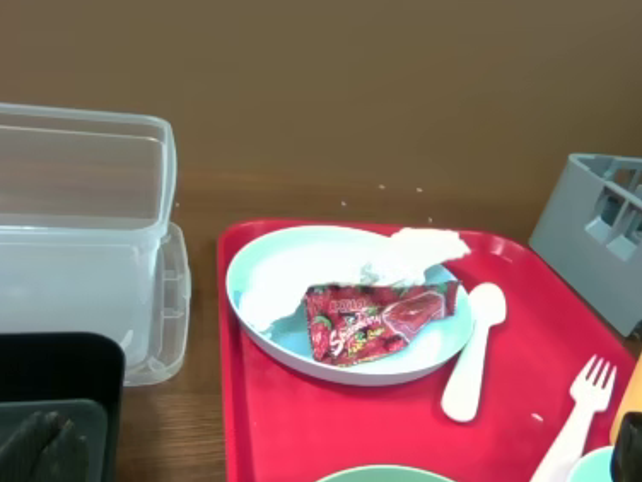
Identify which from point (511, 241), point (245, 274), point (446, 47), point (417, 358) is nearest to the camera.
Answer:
point (417, 358)

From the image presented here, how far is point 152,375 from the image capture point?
1.094 ft

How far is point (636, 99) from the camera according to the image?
0.681m

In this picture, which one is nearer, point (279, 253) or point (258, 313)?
point (258, 313)

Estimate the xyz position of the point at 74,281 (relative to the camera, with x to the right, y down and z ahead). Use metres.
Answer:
(-0.128, 0.021, 0.294)

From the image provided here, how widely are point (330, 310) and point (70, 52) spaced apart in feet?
1.174

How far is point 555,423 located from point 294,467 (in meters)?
0.173

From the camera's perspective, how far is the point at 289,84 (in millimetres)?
579

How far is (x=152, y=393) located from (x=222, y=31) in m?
0.361

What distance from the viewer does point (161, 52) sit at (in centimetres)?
53.7

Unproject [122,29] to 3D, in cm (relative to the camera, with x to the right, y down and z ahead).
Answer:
(-18.3, -19.4, 52.0)

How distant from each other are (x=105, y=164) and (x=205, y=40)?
18.1cm

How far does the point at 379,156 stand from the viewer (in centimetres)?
64.2

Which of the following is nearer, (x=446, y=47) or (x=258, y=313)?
(x=258, y=313)

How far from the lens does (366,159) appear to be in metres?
0.641

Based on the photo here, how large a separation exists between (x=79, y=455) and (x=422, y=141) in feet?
1.936

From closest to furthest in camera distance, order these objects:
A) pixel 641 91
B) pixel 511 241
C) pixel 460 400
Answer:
pixel 460 400 < pixel 511 241 < pixel 641 91

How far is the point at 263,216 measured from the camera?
1.758ft

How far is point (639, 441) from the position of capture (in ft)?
0.274

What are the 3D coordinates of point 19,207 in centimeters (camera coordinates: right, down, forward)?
(-23.3, -2.6, 44.0)

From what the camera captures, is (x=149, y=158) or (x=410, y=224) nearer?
(x=149, y=158)

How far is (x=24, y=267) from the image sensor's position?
0.921 ft

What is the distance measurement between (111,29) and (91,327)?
1.054ft
